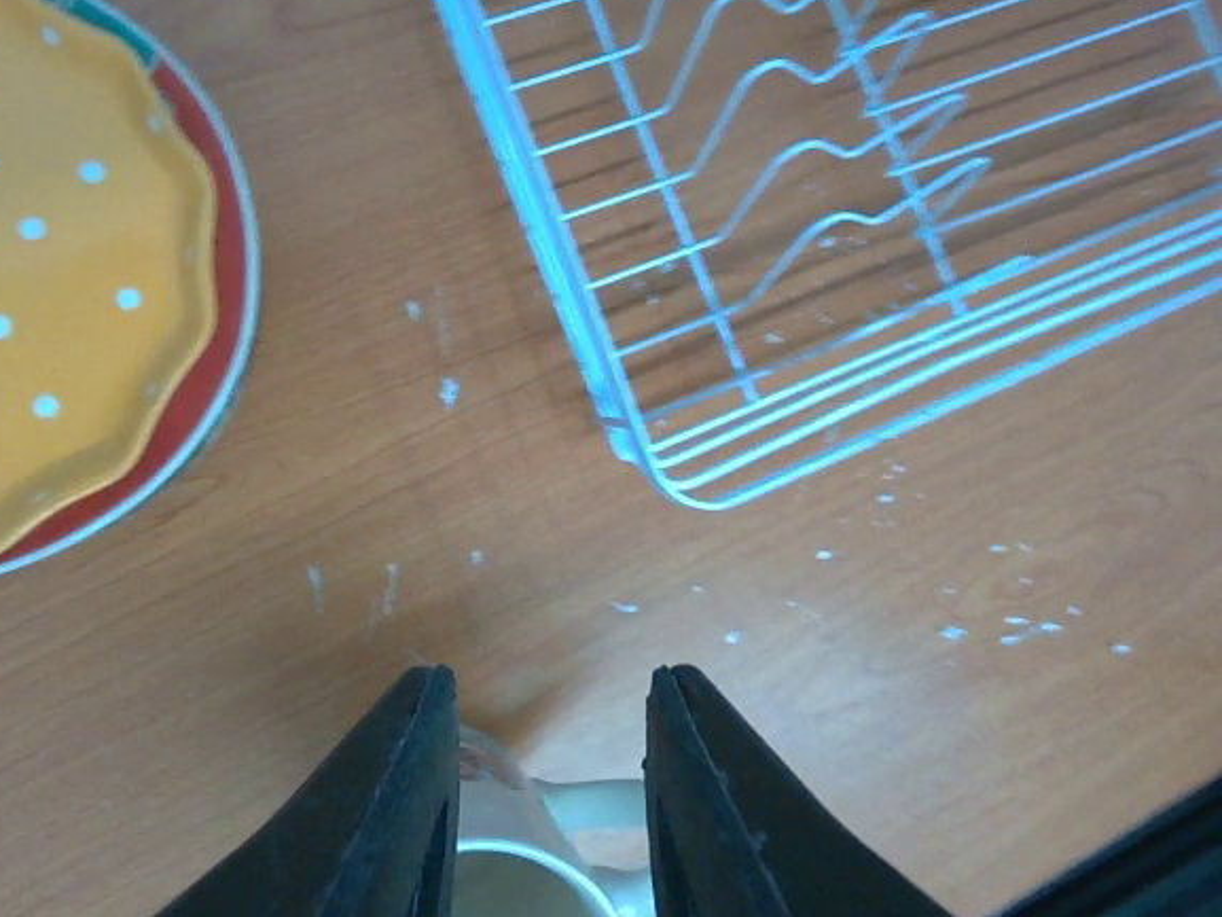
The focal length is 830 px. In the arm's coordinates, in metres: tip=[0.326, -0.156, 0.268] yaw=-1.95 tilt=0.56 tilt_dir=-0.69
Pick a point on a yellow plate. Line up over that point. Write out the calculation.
Yellow plate: pixel (43, 198)
Going straight down, the gripper lands at: (433, 557)
Error right in the picture ≈ -0.135 m
Error up in the picture ≈ 0.125 m
Picture right, in the arm's axes = (cos(yaw), sin(yaw)) = (cos(-1.95), sin(-1.95)) = (-0.370, -0.929)
Picture up, in the arm's axes = (-sin(yaw), cos(yaw)) = (0.929, -0.370)
Move = error right × picture right + error up × picture up = -0.135 × (-0.370, -0.929) + 0.125 × (0.929, -0.370) = (0.166, 0.079) m
Goal = tip + move = (0.326, -0.156) + (0.166, 0.079) = (0.492, -0.077) m
Distance to move = √(0.166² + 0.079²) = 0.184 m
Lined up before moving (within 0.02 m)? 0.184 ≥ 0.02, so no
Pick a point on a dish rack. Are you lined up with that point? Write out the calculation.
Dish rack: pixel (852, 164)
Going straight down, the gripper lands at: (433, 557)
Error right in the picture ≈ 0.196 m
Error up in the picture ≈ 0.183 m
Picture right, in the arm's axes = (cos(yaw), sin(yaw)) = (cos(-1.95), sin(-1.95)) = (-0.370, -0.929)
Picture up, in the arm's axes = (-sin(yaw), cos(yaw)) = (0.929, -0.370)
Move = error right × picture right + error up × picture up = 0.196 × (-0.370, -0.929) + 0.183 × (0.929, -0.370) = (0.097, -0.250) m
Goal = tip + move = (0.326, -0.156) + (0.097, -0.250) = (0.423, -0.406) m
Distance to move = √(0.097² + (-0.250)²) = 0.268 m
Lined up (within 0.02 m)? 0.268 ≥ 0.02, so no
